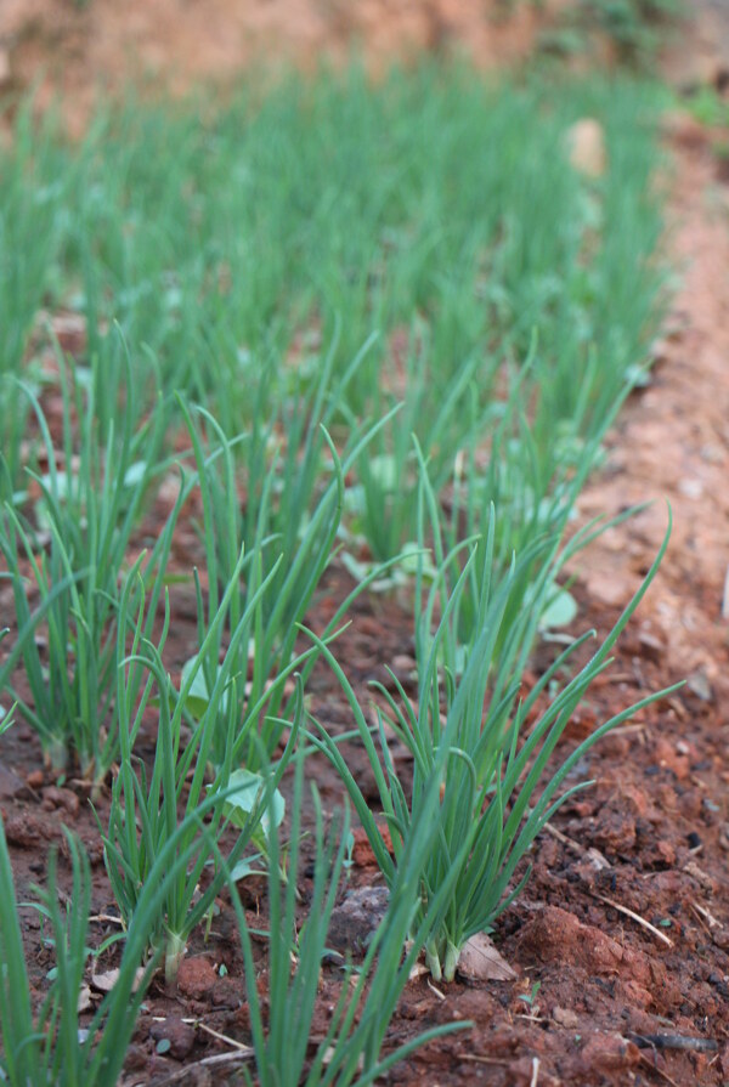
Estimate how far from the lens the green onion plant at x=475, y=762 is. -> Roughly 85.0 centimeters from the viewpoint.
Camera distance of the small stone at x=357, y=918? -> The depth is 90.2 centimeters.
